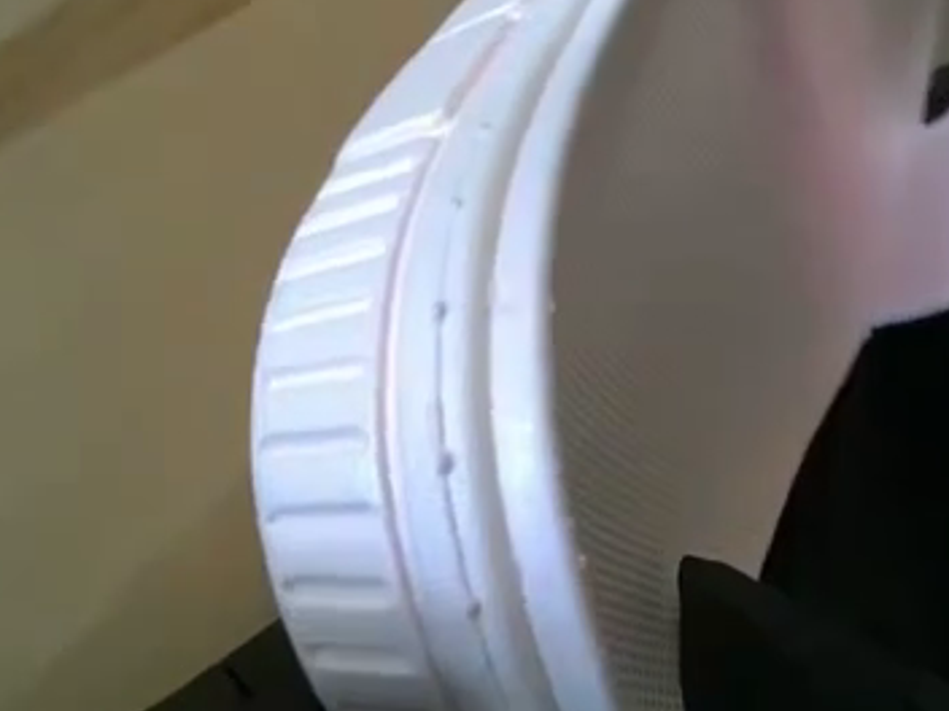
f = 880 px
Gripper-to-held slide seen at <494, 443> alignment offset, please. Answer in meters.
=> left: 0.008 meters, then up: 0.030 meters
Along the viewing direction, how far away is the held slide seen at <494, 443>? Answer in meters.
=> 0.076 meters
